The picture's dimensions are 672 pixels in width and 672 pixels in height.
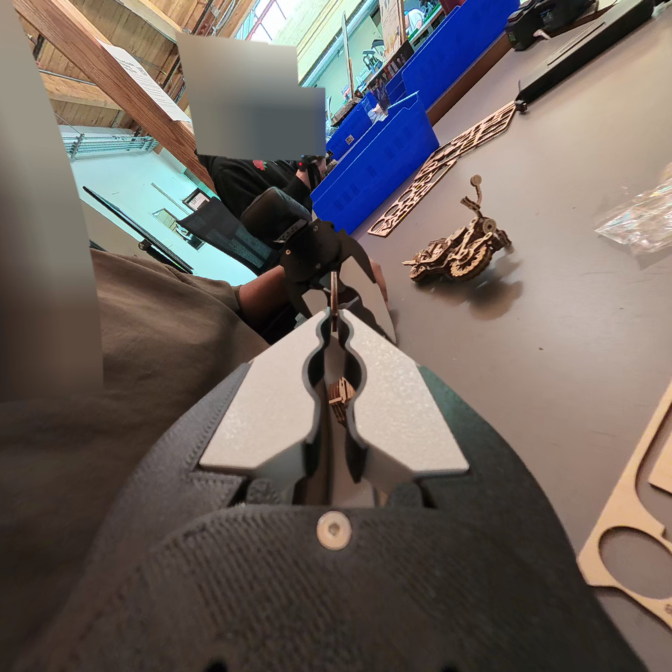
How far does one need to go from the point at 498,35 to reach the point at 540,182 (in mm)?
686

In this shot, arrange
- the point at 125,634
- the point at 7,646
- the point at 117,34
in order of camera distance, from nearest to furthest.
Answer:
1. the point at 125,634
2. the point at 7,646
3. the point at 117,34

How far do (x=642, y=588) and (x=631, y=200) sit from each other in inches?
9.23

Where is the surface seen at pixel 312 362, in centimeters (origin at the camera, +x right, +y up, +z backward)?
(-0.8, -0.9, -9.9)

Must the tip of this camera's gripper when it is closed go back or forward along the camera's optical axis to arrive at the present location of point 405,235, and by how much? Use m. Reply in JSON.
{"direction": "forward", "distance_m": 0.283}

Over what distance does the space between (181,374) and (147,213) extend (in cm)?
517.9

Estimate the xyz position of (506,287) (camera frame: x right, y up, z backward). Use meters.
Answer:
(0.142, 0.040, -0.234)

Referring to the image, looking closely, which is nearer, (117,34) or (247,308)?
(247,308)

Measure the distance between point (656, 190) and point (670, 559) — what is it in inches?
8.72

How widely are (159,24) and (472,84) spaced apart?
5274 millimetres

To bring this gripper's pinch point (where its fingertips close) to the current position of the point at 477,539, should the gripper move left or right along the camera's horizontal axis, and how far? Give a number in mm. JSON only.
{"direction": "right", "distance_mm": 25}

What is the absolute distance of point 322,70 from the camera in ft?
16.311

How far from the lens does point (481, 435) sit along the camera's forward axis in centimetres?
7.1

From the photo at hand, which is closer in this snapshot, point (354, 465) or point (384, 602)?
point (384, 602)

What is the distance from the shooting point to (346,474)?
0.236 m

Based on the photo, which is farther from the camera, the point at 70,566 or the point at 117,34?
the point at 117,34

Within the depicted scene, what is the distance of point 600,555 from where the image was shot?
0.115m

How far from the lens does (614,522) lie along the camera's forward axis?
0.116 m

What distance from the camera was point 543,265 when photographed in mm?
222

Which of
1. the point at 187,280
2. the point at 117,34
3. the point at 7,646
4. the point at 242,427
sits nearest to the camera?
the point at 242,427

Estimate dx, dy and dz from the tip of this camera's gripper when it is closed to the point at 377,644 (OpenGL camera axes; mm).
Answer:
(6, -56, 114)

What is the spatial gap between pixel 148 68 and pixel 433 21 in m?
4.198

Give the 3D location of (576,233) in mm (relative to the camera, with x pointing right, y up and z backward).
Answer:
(185, 79, -217)

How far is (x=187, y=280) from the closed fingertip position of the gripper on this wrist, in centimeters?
35.1

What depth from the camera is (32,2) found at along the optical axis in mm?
1314

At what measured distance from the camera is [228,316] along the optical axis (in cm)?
38.4

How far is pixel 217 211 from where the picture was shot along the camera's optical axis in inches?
56.53
